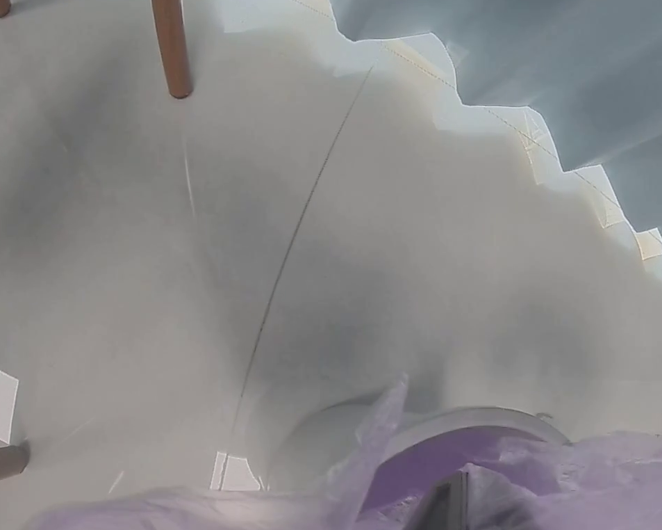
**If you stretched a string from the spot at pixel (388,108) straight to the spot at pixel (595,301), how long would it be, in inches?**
18.9

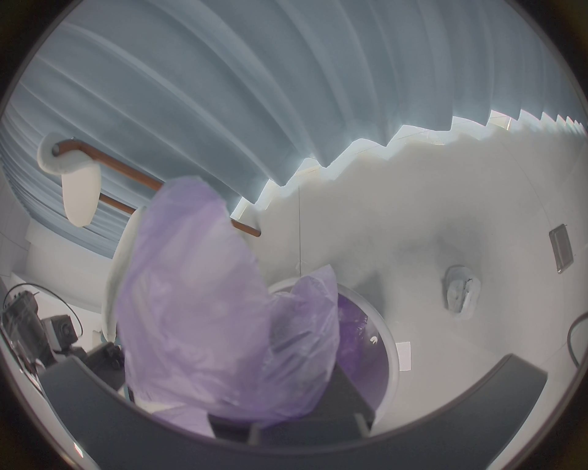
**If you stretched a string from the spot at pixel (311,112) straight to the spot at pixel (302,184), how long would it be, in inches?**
11.5

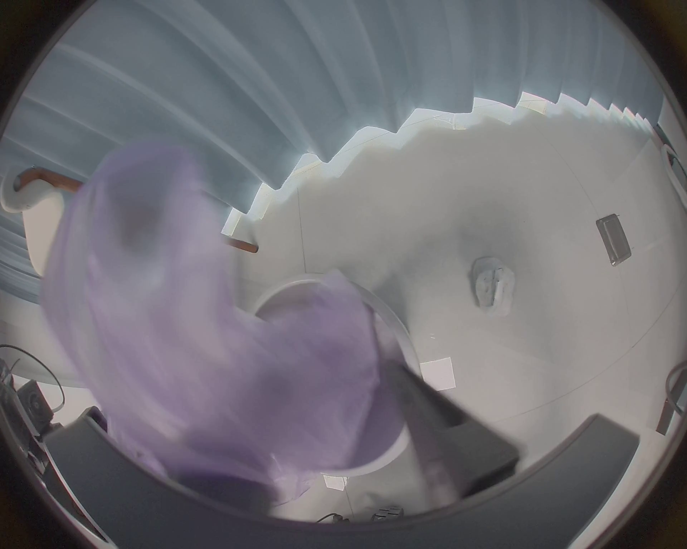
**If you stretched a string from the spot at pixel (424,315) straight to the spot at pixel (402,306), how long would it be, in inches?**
2.0

